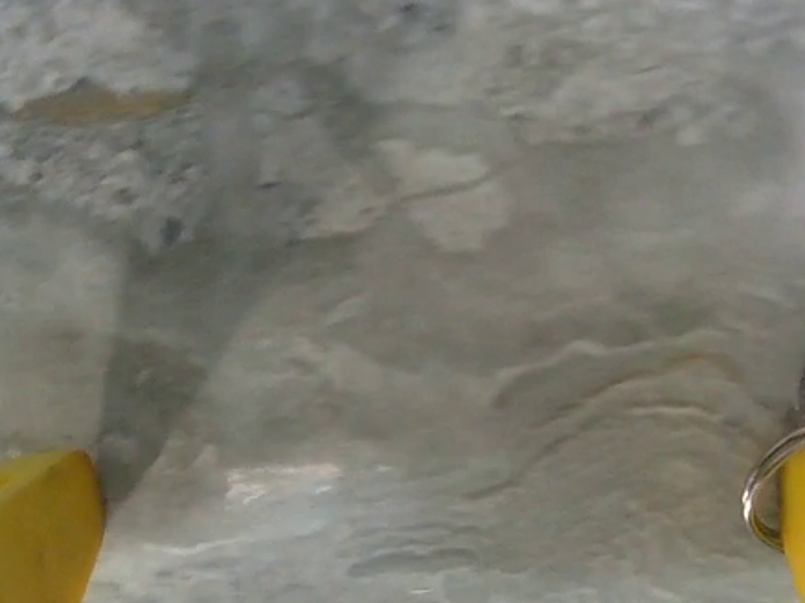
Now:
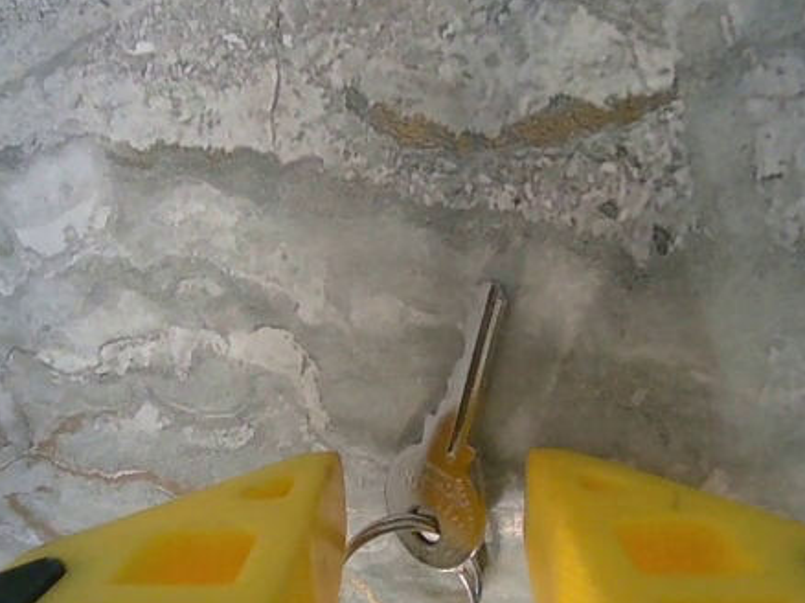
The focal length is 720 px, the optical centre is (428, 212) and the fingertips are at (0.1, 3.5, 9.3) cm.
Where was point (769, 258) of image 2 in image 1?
[263, 256]
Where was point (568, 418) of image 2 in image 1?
[75, 395]
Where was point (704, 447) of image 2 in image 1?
[199, 424]
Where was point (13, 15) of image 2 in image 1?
out of view
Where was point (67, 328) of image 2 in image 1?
out of view
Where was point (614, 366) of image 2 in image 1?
[122, 347]
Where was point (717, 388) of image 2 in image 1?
[213, 371]
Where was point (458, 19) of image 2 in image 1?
out of view
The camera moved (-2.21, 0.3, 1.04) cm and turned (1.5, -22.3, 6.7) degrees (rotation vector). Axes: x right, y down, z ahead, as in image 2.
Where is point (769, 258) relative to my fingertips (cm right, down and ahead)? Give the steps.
In image 1: (263, 256)
Lens distortion: small
Corrected for the turn = (263, 256) rotated by (-1.5, 22.3, -6.7) degrees = (554, 277)
Shift in x = 554 - 769 = -215 px
Pixels from centre = 554 - 428 = 126 px
Depth = (focal length * move right - pixels from centre * move ahead) / shift = (720 * (-2.21) - 126 * 1.04) / (-215) = (-1591.2 - 131.04) / (-215) = -1722.24 / (-215) = 8.0 cm
Right of the camera = (x - centre x) * depth / focal length = (769 - 428) * 8.0 / 720 = 3.8 cm
Down from the camera = (y - centre y) * depth / focal length = (258 - 212) * 8.0 / 720 = 0.5 cm
Offset = (right, down, depth) - fingertips = (3.8, 0.5, 8.0) - (0.1, 3.5, 9.3) = (3.7, -3.0, -1.3) cm
Would closing now pinch that exact spot? no
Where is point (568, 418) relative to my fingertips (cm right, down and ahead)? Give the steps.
In image 1: (75, 395)
Lens distortion: small
Corrected for the turn = (75, 395) rotated by (-1.5, 22.3, -6.7) degrees = (400, 418)
Shift in x = 400 - 568 = -168 px
Pixels from centre = 400 - 428 = -28 px
Depth = (focal length * move right - pixels from centre * move ahead) / shift = (720 * (-2.21) - (-28) * 1.04) / (-168) = (-1591.2 - (-29.12)) / (-168) = -1562.08 / (-168) = 9.3 cm
Right of the camera = (x - centre x) * depth / focal length = (568 - 428) * 9.3 / 720 = 1.8 cm
Down from the camera = (y - centre y) * depth / focal length = (418 - 212) * 9.3 / 720 = 2.7 cm
Offset = (right, down, depth) - fingertips = (1.8, 2.7, 9.3) - (0.1, 3.5, 9.3) = (1.7, -0.8, 0.0) cm
Would closing now pinch that exact spot? yes
